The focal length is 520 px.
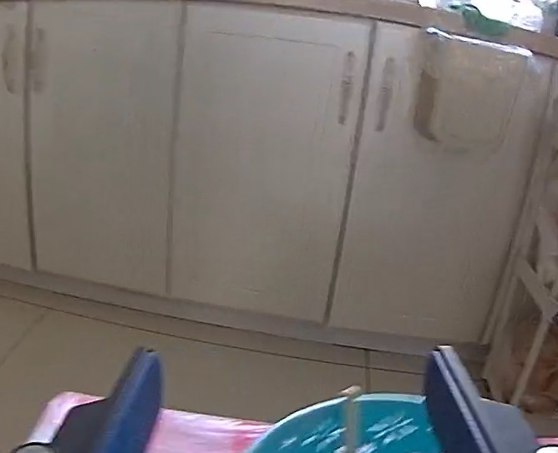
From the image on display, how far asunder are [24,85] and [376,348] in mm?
1030

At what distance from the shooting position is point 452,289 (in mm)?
1094

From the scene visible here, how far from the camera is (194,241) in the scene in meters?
1.133

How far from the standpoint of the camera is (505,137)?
0.954m

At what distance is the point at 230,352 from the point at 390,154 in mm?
564

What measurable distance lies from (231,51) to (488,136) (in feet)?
1.692

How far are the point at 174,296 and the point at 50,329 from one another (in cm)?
31.4

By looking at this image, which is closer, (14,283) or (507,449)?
(507,449)

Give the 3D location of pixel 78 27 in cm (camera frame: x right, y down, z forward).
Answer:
(-42.9, -42.4, 97.9)

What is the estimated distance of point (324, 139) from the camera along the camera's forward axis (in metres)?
1.010

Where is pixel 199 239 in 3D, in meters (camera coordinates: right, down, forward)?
(-0.176, 0.029, 1.130)

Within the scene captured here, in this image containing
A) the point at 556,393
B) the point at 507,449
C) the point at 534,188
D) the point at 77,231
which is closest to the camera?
the point at 507,449

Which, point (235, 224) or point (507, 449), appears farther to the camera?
point (235, 224)

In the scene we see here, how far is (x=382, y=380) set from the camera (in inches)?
43.76

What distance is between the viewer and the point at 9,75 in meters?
1.033

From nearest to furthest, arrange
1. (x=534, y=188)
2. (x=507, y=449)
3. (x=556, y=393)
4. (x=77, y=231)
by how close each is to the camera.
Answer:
(x=507, y=449)
(x=556, y=393)
(x=534, y=188)
(x=77, y=231)

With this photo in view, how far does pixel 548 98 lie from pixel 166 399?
3.233 ft

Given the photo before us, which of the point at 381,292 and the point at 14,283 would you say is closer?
the point at 381,292

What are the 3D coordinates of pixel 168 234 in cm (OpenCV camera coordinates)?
(-24.8, 1.7, 113.6)

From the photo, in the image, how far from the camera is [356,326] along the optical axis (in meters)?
1.163

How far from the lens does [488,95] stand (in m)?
0.816

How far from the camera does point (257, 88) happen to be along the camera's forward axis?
3.250 feet

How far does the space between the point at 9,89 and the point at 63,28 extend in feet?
0.668
